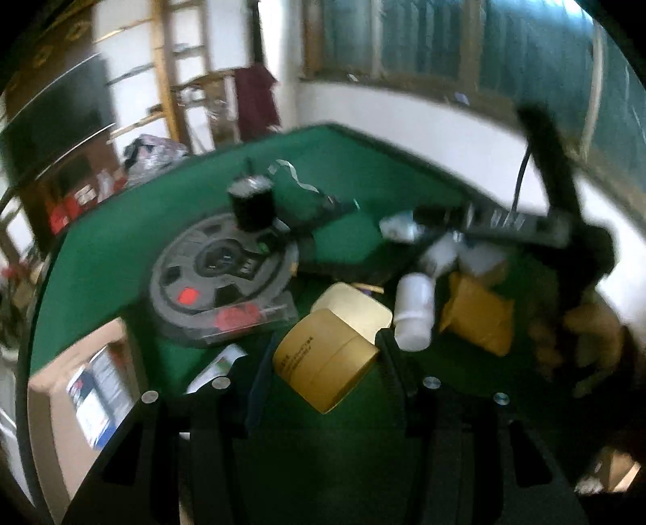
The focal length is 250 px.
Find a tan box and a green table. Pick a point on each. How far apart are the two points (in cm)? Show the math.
Tan box: at (325, 360), depth ~ 9.8 cm
Green table: at (121, 259), depth ~ 28.8 cm
Offset in the image plane ~ 31.7 cm
Depth offset = 28.8 - 9.8 = 19.0 cm
Straight-line distance = sqrt(offset in the image plane**2 + depth offset**2) = sqrt(31.7**2 + 19.0**2) = 37.0 cm
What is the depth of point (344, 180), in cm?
39.3
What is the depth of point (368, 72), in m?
1.154
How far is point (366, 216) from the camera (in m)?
0.324
